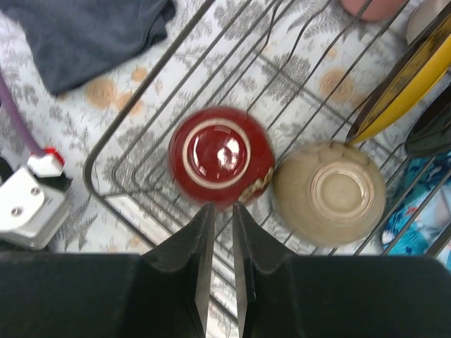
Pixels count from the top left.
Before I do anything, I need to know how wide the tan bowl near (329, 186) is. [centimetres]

9.8 centimetres.

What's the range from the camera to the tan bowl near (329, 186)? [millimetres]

237 millimetres.

